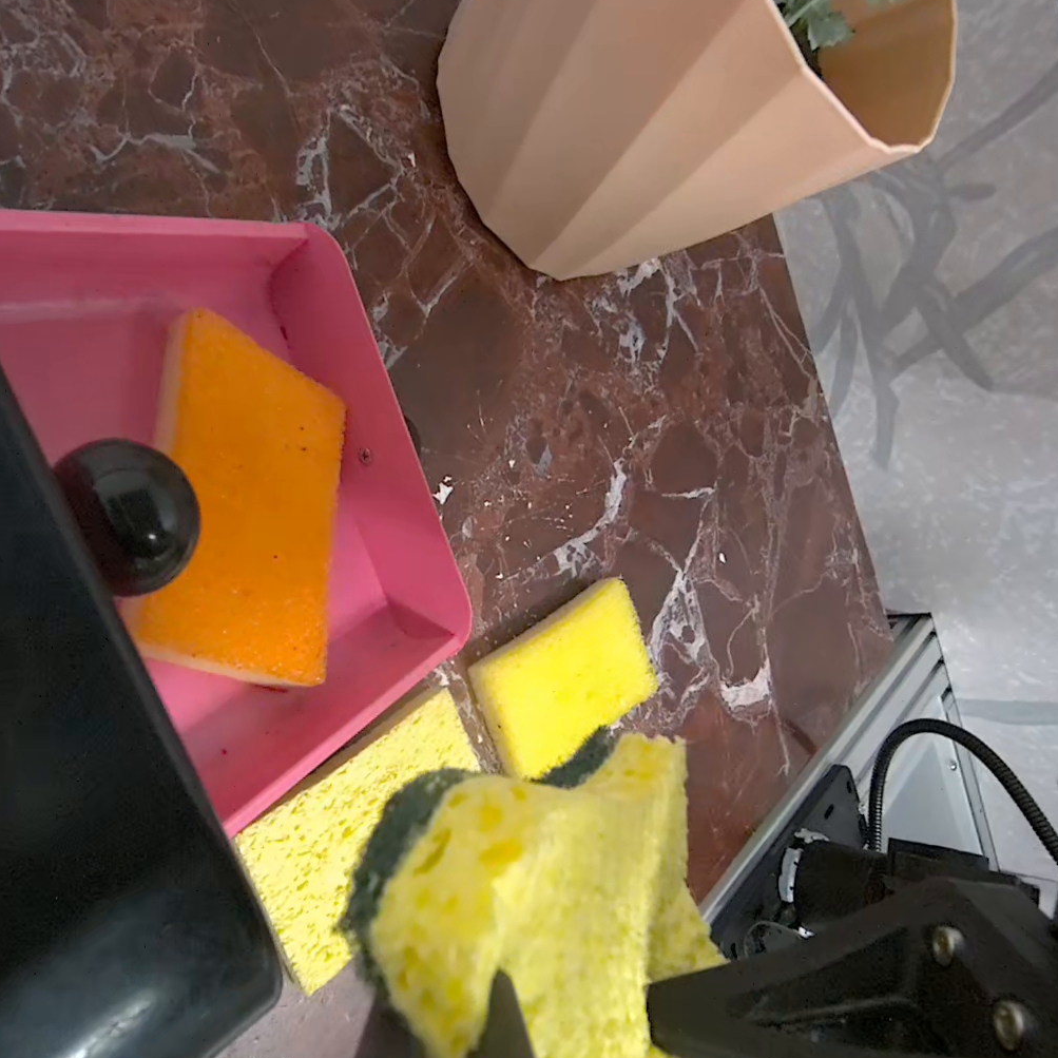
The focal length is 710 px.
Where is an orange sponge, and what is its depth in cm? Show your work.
Location: (247, 421)
Opposite edges: (219, 673), (271, 354)
Span in pixels = sqrt((271 - 219)^2 + (673 - 354)^2) = 323 px
Physical span: about 11.6 cm
Distance from the camera = focal length * physical span / span in pixels = 710 * 11.6 / 323 = 25.5 cm
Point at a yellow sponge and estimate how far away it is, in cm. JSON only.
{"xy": [571, 676], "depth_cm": 39.8}
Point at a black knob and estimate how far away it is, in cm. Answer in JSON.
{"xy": [128, 492], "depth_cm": 13.8}
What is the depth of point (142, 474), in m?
0.14
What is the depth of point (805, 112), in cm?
26.7
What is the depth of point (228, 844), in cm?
12.5
